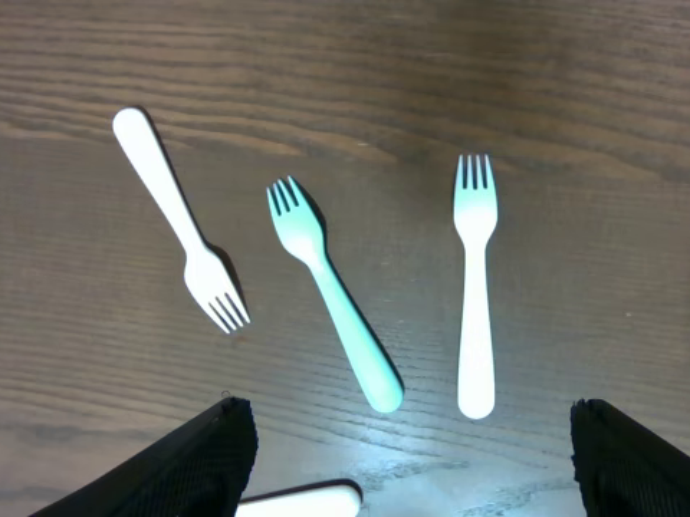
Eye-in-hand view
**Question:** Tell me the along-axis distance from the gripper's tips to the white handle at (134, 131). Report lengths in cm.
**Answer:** 23.4 centimetres

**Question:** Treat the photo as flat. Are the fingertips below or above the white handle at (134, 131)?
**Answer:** below

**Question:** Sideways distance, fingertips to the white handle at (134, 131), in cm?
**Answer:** left: 17.7 centimetres

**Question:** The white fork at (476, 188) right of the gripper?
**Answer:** yes

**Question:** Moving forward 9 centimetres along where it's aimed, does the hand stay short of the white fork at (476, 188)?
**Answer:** yes

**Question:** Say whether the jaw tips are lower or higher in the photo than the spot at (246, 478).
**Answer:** higher

